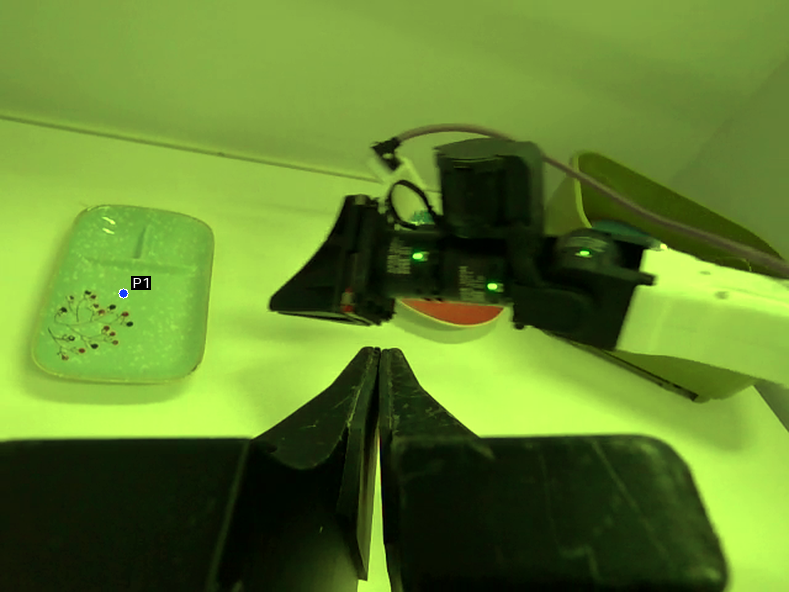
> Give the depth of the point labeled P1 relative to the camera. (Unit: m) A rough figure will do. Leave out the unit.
0.46
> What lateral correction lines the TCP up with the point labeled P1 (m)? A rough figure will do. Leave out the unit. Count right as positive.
-0.26
